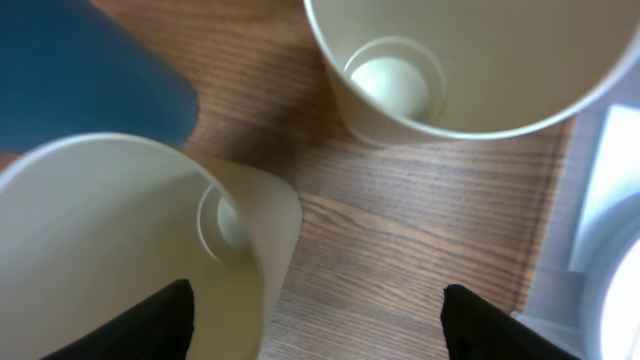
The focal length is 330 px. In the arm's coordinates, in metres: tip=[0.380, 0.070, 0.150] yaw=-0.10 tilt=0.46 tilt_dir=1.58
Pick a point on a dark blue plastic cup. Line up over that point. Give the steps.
Dark blue plastic cup: pixel (81, 81)
Going straight down, the gripper lands at: (330, 225)
Gap right in the image ≈ -0.101 m
Gap up in the image ≈ 0.074 m
Image right, in the arm's axes = (cos(yaw), sin(yaw)) = (cos(-0.10), sin(-0.10)) = (0.995, -0.100)
Image up, in the arm's axes = (-sin(yaw), cos(yaw)) = (0.100, 0.995)
Move = gap right × image right + gap up × image up = -0.101 × (0.995, -0.100) + 0.074 × (0.100, 0.995) = (-0.093, 0.084) m
Target = tip + move = (0.380, 0.070) + (-0.093, 0.084) = (0.287, 0.154) m
Distance to move = √((-0.093)² + 0.084²) = 0.125 m
Lined up already (within 0.02 m)? 0.125 ≥ 0.02, so no
